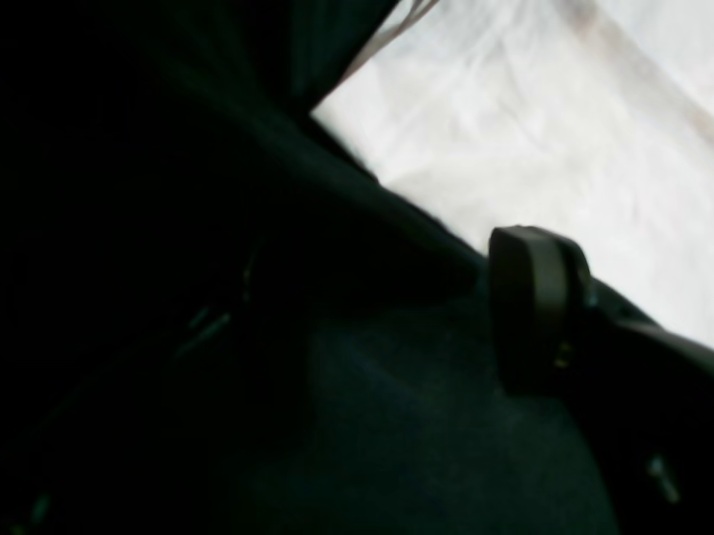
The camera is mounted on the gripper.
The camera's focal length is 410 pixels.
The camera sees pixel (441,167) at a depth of 16 cm.
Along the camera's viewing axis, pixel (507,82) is 17 cm out.
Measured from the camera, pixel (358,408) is 12 cm away.
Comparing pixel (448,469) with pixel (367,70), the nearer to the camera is pixel (448,469).
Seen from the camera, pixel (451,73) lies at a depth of 17 cm.
